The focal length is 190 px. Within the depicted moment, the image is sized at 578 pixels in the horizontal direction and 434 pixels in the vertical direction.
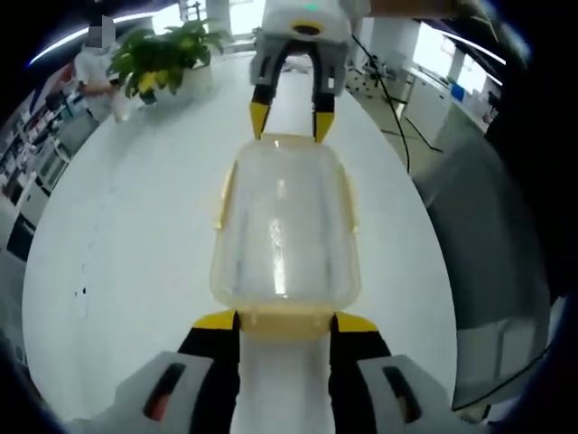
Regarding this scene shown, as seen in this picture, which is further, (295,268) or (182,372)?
(295,268)

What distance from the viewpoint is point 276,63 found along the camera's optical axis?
14.5 cm

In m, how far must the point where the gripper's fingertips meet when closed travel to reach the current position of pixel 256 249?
0.071

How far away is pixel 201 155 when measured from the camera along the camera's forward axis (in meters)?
0.311

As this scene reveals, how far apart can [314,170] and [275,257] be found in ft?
0.375

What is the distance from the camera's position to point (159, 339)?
15.7 cm

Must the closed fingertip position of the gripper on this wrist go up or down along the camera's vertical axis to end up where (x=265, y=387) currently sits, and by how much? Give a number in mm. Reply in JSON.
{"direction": "down", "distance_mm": 118}

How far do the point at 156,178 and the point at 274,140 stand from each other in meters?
0.238

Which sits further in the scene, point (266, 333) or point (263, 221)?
point (263, 221)

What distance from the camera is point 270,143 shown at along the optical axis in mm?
208

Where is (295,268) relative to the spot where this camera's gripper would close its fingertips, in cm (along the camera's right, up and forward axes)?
(1.1, 0.7, 5.5)

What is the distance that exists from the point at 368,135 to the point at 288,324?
16.08 inches

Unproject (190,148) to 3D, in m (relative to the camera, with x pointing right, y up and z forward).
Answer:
(-0.192, 0.148, 0.324)

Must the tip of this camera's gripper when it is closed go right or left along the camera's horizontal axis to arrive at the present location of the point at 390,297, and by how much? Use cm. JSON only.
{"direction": "right", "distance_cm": 12.8}

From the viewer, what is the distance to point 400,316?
18.0cm

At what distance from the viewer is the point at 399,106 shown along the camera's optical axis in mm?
2423

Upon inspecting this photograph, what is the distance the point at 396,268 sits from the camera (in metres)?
0.212

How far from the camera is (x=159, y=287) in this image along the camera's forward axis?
0.191 metres

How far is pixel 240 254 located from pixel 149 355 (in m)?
0.182

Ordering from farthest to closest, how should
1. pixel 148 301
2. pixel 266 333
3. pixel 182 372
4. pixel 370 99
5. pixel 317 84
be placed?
1. pixel 370 99
2. pixel 148 301
3. pixel 317 84
4. pixel 266 333
5. pixel 182 372

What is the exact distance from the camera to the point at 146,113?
1.508 feet

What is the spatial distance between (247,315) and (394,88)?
385.6 cm

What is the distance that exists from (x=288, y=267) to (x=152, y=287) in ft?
0.584

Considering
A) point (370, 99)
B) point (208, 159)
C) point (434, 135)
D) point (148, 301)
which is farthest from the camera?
point (370, 99)

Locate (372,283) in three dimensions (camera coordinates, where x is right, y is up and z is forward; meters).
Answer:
(0.102, -0.071, 0.203)

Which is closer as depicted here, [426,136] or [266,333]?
[266,333]

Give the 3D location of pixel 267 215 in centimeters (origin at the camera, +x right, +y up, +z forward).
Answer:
(-2.0, 0.8, 19.8)
